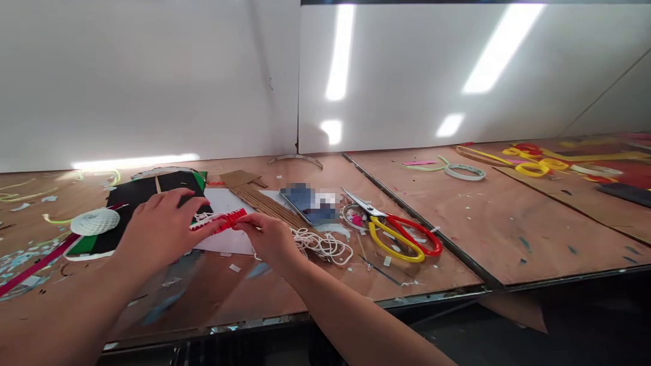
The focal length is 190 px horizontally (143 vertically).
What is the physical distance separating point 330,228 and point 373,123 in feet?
1.73

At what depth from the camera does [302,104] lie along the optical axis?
57.3 cm

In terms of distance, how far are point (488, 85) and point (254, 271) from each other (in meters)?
1.01

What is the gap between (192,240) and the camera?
20.8 centimetres

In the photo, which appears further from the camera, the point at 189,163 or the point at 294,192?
the point at 189,163

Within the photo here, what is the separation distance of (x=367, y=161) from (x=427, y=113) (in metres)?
0.31

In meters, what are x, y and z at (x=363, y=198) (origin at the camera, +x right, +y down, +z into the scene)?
(0.089, 0.048, 0.506)

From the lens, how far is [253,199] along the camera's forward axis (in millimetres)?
444

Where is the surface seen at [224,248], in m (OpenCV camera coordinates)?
(-0.181, 0.159, 0.320)

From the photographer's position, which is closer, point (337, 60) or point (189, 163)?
point (337, 60)

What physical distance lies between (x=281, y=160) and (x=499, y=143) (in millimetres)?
954

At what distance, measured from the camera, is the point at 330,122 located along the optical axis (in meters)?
0.64

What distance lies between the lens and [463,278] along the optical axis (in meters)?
0.35

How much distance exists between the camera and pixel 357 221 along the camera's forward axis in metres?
0.43

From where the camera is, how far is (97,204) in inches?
14.78

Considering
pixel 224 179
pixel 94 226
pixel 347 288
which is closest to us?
pixel 347 288

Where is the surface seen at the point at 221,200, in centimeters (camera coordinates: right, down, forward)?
(-25.2, 5.9, 42.6)

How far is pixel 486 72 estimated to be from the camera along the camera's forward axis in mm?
716

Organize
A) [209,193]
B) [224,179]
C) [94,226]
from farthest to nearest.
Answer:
[224,179] > [209,193] > [94,226]

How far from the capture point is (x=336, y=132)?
671 mm

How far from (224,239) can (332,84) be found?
1.988ft

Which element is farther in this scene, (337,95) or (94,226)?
(337,95)

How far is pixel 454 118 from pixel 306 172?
2.059 ft
